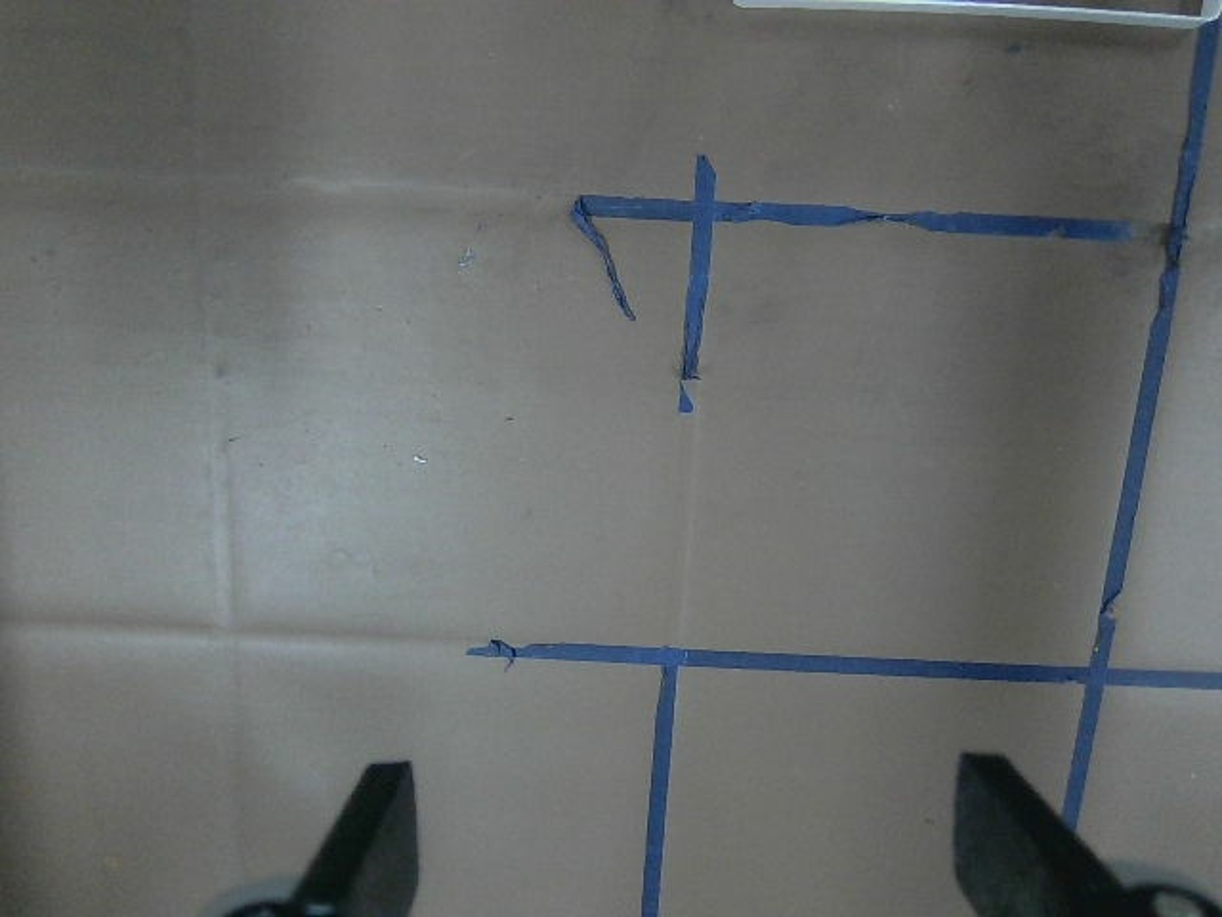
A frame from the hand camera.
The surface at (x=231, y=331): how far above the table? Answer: Its height is 0 cm.
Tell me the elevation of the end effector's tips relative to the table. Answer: The drop is 31 cm.
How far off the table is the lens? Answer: It's 46 cm up.
